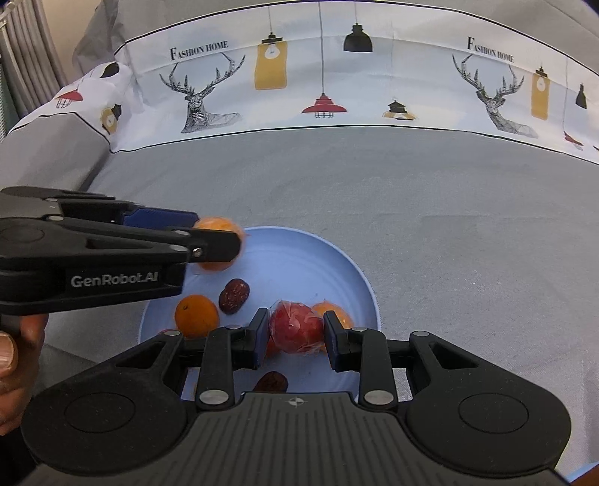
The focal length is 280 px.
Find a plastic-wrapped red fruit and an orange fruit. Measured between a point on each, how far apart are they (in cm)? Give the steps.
Plastic-wrapped red fruit: at (296, 328), depth ≈ 13.1 cm
Orange fruit: at (196, 313), depth ≈ 21.7 cm
Gap across the image ≈ 8.3 cm
Depth gap = 21.7 - 13.1 = 8.6 cm
Straight-line distance = √(gap across the image² + depth gap²) = √(8.3² + 8.6²) = 12.0 cm
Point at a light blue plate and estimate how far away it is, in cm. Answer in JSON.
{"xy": [285, 264], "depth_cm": 26.7}
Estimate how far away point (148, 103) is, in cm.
52.0
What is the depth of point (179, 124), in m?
0.499
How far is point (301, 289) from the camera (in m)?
0.251
